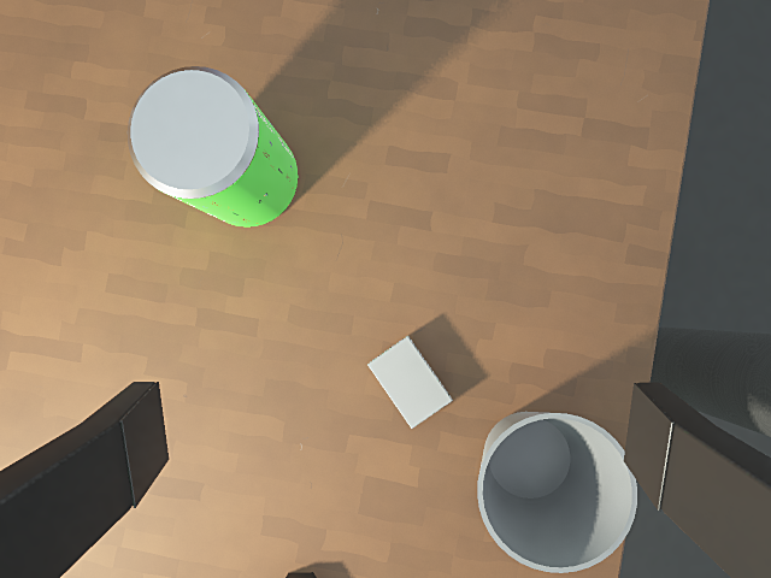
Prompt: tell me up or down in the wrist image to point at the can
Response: That's a move up.

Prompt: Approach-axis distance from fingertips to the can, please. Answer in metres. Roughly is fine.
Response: Roughly 0.19 metres.

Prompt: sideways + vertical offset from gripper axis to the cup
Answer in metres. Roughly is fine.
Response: 0.11 metres right and 0.18 metres down in the end effector's frame.

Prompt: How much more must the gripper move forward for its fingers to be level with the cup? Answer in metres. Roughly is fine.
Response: Something like 0.22 metres.

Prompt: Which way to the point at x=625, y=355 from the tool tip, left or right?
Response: Confirmed: right.

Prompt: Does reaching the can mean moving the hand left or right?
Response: That's left.

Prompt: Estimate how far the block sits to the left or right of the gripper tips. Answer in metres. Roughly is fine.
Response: Around 0.01 metres right.

